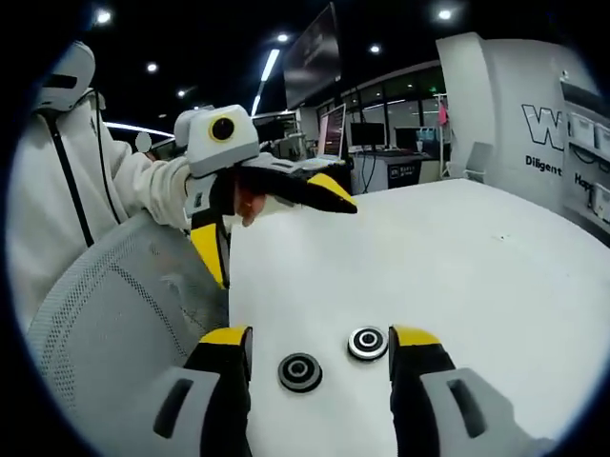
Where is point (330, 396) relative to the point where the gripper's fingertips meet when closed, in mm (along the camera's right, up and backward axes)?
(12, -93, -20)

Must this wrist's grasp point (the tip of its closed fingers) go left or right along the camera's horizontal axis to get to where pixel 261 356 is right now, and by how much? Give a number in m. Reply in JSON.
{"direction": "left", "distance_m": 0.064}

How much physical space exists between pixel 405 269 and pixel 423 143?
2630 millimetres

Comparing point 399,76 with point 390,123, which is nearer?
point 399,76

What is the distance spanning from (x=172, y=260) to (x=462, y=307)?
0.420 m

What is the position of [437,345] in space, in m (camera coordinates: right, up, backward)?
(0.059, -0.053, -0.073)

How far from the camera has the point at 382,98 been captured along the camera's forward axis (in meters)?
3.305

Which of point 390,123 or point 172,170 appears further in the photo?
point 390,123

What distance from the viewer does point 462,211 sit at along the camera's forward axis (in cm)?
48.9

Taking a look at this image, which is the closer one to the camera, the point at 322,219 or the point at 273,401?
the point at 273,401

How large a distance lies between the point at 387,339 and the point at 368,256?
191 millimetres

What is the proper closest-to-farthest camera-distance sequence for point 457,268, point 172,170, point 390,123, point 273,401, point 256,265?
1. point 273,401
2. point 172,170
3. point 457,268
4. point 256,265
5. point 390,123

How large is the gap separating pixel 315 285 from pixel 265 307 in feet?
0.278

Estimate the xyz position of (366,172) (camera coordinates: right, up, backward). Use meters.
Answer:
(0.600, 0.697, -2.168)

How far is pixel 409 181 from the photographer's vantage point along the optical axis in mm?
2048

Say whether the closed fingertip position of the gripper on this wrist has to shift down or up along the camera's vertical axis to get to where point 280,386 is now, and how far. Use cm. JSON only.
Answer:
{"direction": "down", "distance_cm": 9.3}

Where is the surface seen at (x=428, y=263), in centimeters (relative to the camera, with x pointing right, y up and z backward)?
(20.1, -5.1, -31.1)

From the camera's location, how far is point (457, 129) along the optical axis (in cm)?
173.2

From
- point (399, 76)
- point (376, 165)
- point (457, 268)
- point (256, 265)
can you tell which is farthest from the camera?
point (399, 76)

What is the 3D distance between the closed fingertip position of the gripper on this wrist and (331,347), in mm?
101

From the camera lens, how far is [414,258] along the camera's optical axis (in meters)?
0.330

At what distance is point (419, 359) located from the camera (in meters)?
0.066

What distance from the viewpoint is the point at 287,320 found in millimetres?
245

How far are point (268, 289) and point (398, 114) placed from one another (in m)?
4.111

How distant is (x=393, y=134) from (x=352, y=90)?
1.582 m

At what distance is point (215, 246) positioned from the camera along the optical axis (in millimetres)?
125

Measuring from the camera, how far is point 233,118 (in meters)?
0.160
